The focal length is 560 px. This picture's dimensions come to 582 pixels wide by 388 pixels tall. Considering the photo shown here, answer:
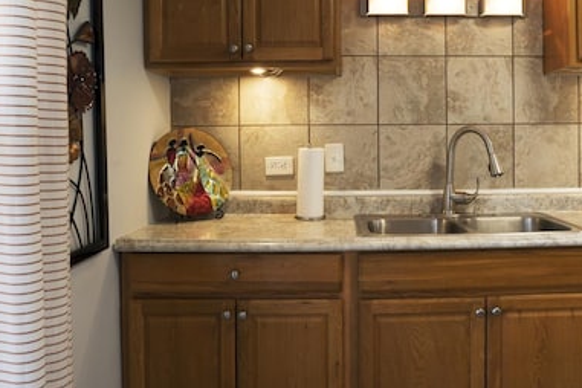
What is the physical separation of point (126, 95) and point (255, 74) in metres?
0.58

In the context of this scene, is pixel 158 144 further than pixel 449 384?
Yes

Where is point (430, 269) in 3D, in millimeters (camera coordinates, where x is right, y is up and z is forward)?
(480, -259, 1921)

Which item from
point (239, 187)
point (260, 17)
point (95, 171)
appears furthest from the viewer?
point (239, 187)

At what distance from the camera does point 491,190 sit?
2.47 m

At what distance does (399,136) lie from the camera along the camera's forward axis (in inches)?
97.7

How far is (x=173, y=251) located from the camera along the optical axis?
6.63 ft

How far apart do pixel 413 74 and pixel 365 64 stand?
218mm

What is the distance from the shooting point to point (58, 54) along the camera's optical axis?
1.33m

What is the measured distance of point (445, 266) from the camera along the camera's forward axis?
6.28ft

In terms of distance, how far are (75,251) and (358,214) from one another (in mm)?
1191

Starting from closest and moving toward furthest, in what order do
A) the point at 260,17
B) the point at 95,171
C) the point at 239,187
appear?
the point at 95,171 → the point at 260,17 → the point at 239,187

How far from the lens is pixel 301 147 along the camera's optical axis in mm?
2523

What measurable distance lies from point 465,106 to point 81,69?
1570 mm

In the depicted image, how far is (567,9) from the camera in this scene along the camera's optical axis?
2076mm

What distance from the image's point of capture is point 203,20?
2205mm

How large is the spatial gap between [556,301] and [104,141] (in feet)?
5.26

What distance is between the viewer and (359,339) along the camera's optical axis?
1975 mm

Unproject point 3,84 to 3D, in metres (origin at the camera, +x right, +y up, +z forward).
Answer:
(-0.54, 0.21, 1.14)

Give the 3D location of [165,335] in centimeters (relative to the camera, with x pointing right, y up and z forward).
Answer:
(-42, -48, 206)

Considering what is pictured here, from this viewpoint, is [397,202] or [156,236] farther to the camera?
[397,202]

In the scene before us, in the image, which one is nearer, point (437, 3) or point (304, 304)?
point (304, 304)

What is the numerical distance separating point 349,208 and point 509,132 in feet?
2.65
